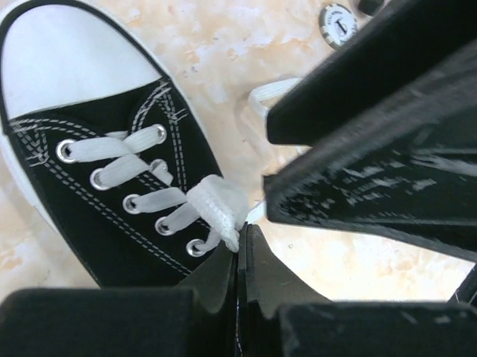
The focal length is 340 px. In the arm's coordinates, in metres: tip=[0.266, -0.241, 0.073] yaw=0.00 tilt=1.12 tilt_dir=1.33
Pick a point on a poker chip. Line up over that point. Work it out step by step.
Poker chip: pixel (337, 19)
Where the gripper would land: (244, 233)
Gap right in the picture ~ 0.106 m
Gap up in the picture ~ 0.177 m
Picture right, in the arm's axes = (cos(yaw), sin(yaw)) = (cos(0.00), sin(0.00)) = (1.000, 0.000)
Picture up, in the arm's axes = (-sin(yaw), cos(yaw)) = (0.000, 1.000)
Move = gap right * picture right + gap up * picture up = 0.106 * (1.000, 0.000) + 0.177 * (0.000, 1.000) = (0.106, 0.177) m
Goal = tip + move = (0.266, -0.241) + (0.106, 0.177) = (0.372, -0.064) m
Distance to move = sqrt(0.106**2 + 0.177**2) = 0.206 m
Lined up before moving (within 0.02 m)? 0.206 >= 0.02, so no
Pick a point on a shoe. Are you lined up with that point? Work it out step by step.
Shoe: pixel (111, 163)
Where the gripper would land: (244, 233)
Gap right in the picture ~ -0.055 m
Gap up in the picture ~ 0.027 m
Picture right, in the arm's axes = (cos(yaw), sin(yaw)) = (cos(0.00), sin(0.00)) = (1.000, 0.000)
Picture up, in the arm's axes = (-sin(yaw), cos(yaw)) = (0.000, 1.000)
Move = gap right * picture right + gap up * picture up = -0.055 * (1.000, 0.000) + 0.027 * (0.000, 1.000) = (-0.055, 0.027) m
Goal = tip + move = (0.266, -0.241) + (-0.055, 0.027) = (0.211, -0.214) m
Distance to move = sqrt((-0.055)**2 + 0.027**2) = 0.061 m
Lined up (within 0.02 m)? 0.061 >= 0.02, so no
